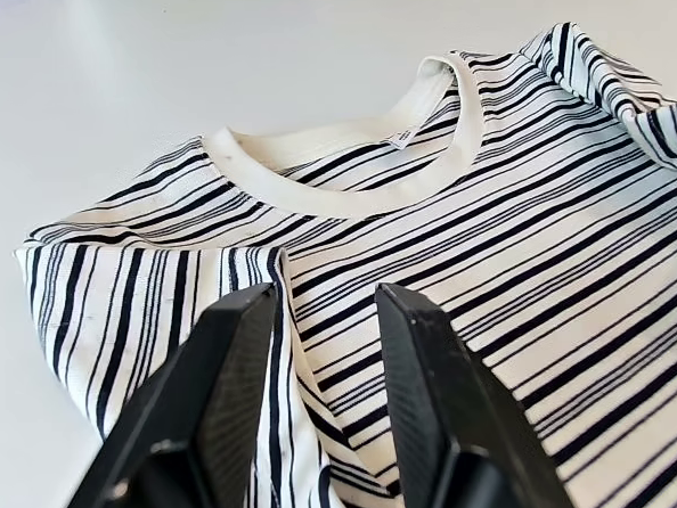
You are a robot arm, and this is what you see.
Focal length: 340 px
Question: Is the camera more than 30 centimetres away from the spot at pixel (317, 329)?
Answer: no

Question: Identify the one closer to the camera: the spot at pixel (271, 319) or the spot at pixel (310, 375).
Answer: the spot at pixel (271, 319)

Question: camera to the spot at pixel (350, 71) distance pls
Report lengths in cm. Roughly is fine.
Answer: approximately 25 centimetres

Question: Identify the one closer to the camera: the spot at pixel (419, 303) or the spot at pixel (377, 261).
Answer: the spot at pixel (419, 303)

Question: Where along the depth axis is the spot at pixel (513, 377), counting from the camera in cm? Roughly is fine.
Answer: approximately 12 centimetres

